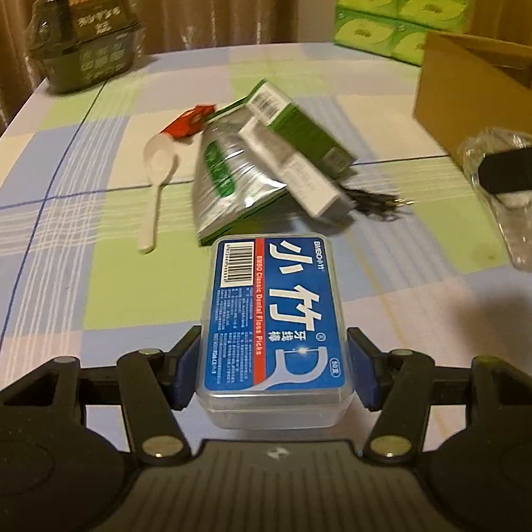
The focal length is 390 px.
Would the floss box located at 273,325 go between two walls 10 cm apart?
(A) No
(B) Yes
(B)
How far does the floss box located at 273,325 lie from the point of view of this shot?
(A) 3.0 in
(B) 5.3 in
(B)
